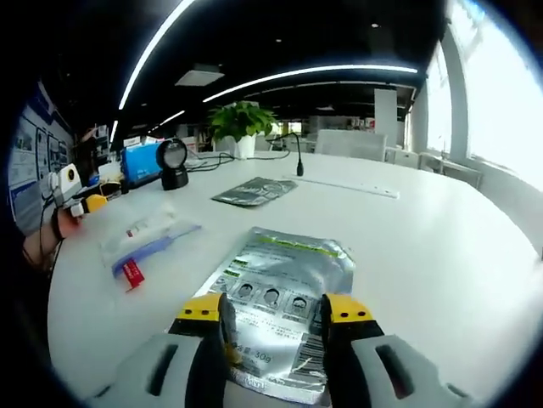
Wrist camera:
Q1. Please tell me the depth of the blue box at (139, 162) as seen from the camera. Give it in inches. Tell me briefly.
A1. The range from the camera to the blue box at (139, 162) is 21.9 inches.

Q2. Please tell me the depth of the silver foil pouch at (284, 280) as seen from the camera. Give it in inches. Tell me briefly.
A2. The range from the camera to the silver foil pouch at (284, 280) is 5.3 inches.

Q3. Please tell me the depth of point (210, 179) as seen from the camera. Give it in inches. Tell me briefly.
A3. The range from the camera to point (210, 179) is 19.0 inches.

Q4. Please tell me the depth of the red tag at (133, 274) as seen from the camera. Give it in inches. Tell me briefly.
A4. The range from the camera to the red tag at (133, 274) is 4.7 inches.

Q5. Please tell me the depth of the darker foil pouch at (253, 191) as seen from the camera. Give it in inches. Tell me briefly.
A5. The range from the camera to the darker foil pouch at (253, 191) is 13.9 inches.

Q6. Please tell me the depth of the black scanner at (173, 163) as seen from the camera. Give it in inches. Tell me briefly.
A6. The range from the camera to the black scanner at (173, 163) is 15.9 inches.

